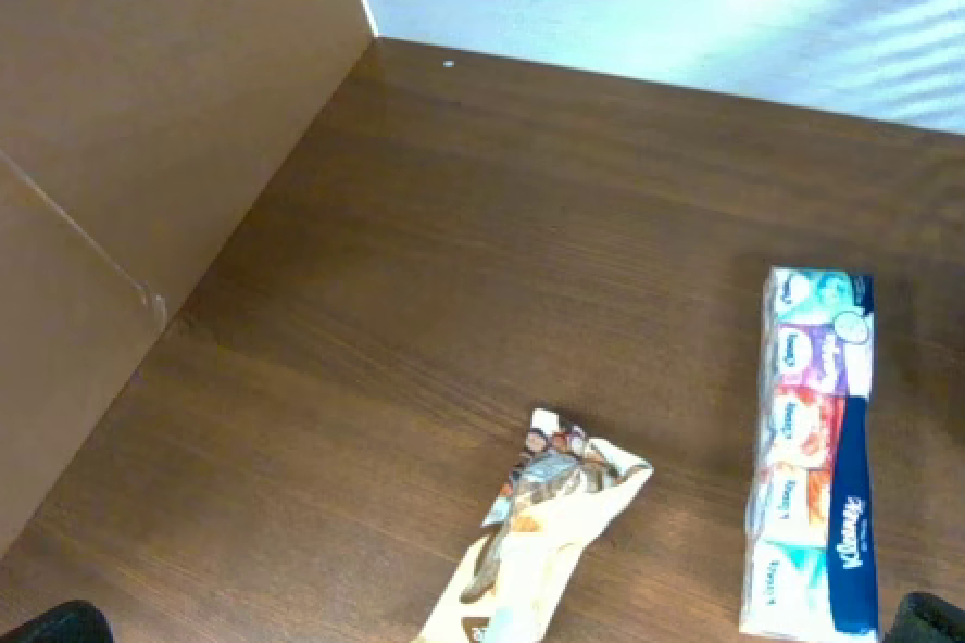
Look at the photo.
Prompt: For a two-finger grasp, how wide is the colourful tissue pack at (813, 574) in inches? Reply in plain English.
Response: Roughly 2.7 inches.

